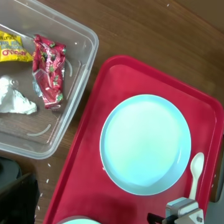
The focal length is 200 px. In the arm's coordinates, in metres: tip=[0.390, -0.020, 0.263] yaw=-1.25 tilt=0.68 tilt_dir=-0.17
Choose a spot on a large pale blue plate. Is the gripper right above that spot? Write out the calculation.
Large pale blue plate: pixel (145, 144)
Where the gripper would land: (79, 151)
Error right in the picture ≈ 0.123 m
Error up in the picture ≈ 0.012 m
Picture right, in the arm's axes = (cos(yaw), sin(yaw)) = (cos(-1.25), sin(-1.25)) = (0.315, -0.949)
Picture up, in the arm's axes = (-sin(yaw), cos(yaw)) = (0.949, 0.315)
Move = error right · picture right + error up · picture up = 0.123 · (0.315, -0.949) + 0.012 · (0.949, 0.315) = (0.050, -0.113) m
New position = tip + move = (0.390, -0.020) + (0.050, -0.113) = (0.440, -0.133) m
Length of the move = √(0.050² + (-0.113)²) = 0.124 m
Lined up (within 0.02 m)? 0.124 ≥ 0.02, so no
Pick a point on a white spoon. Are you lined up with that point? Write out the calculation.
White spoon: pixel (195, 174)
Where the gripper would land: (79, 151)
Error right in the picture ≈ 0.234 m
Error up in the picture ≈ -0.049 m
Picture right, in the arm's axes = (cos(yaw), sin(yaw)) = (cos(-1.25), sin(-1.25)) = (0.315, -0.949)
Picture up, in the arm's axes = (-sin(yaw), cos(yaw)) = (0.949, 0.315)
Move = error right · picture right + error up · picture up = 0.234 · (0.315, -0.949) + (-0.049) · (0.949, 0.315) = (0.027, -0.238) m
New position = tip + move = (0.390, -0.020) + (0.027, -0.238) = (0.417, -0.258) m
Length of the move = √(0.027² + (-0.238)²) = 0.240 m
Lined up (within 0.02 m)? 0.240 ≥ 0.02, so no
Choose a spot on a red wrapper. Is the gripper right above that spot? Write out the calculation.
Red wrapper: pixel (49, 69)
Where the gripper would land: (79, 151)
Error right in the picture ≈ -0.055 m
Error up in the picture ≈ 0.132 m
Picture right, in the arm's axes = (cos(yaw), sin(yaw)) = (cos(-1.25), sin(-1.25)) = (0.315, -0.949)
Picture up, in the arm's axes = (-sin(yaw), cos(yaw)) = (0.949, 0.315)
Move = error right · picture right + error up · picture up = -0.055 · (0.315, -0.949) + 0.132 · (0.949, 0.315) = (0.108, 0.094) m
New position = tip + move = (0.390, -0.020) + (0.108, 0.094) = (0.498, 0.074) m
Length of the move = √(0.108² + 0.094²) = 0.143 m
Lined up (within 0.02 m)? 0.143 ≥ 0.02, so no
